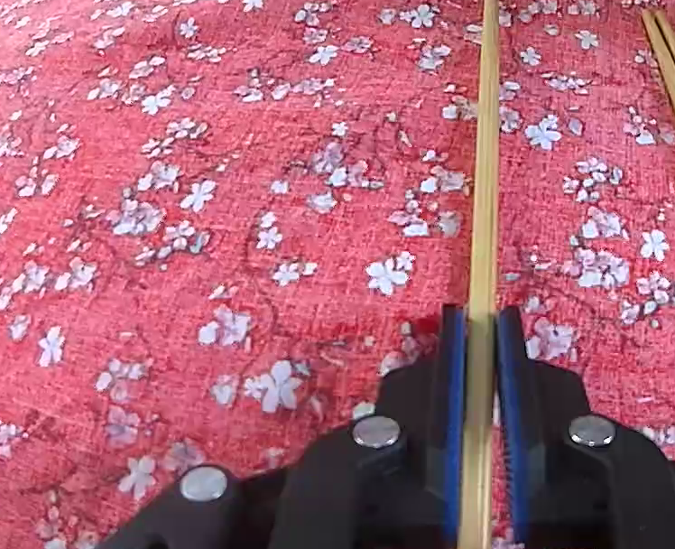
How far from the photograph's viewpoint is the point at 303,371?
0.427ft

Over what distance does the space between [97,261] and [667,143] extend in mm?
182

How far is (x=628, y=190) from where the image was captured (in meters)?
0.147

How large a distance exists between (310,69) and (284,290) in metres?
0.085

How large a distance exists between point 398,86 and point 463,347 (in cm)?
10.5

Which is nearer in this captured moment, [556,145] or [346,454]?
[346,454]

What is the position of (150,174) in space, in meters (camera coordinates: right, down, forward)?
(-0.060, -0.029, 0.165)

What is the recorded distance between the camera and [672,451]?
108mm

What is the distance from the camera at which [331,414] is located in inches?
4.88

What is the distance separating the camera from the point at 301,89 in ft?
0.587

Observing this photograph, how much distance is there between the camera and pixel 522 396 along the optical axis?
0.085m

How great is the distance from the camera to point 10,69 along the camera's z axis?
206 millimetres

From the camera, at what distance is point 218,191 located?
16.0 cm

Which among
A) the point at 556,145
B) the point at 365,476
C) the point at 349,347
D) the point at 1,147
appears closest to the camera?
the point at 365,476

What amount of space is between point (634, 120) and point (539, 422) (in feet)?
0.426

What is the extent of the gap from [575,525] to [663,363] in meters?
0.076

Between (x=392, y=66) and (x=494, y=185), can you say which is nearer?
(x=494, y=185)

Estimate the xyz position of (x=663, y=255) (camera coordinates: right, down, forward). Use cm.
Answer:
(8.9, -0.3, 13.4)

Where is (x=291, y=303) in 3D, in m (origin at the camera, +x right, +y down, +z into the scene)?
(-0.012, 0.007, 0.139)

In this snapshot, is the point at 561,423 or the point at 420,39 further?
the point at 420,39

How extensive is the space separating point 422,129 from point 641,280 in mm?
80

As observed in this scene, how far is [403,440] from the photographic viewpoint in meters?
0.078

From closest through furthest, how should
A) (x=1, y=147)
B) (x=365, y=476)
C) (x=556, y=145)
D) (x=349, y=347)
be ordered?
(x=365, y=476)
(x=349, y=347)
(x=556, y=145)
(x=1, y=147)
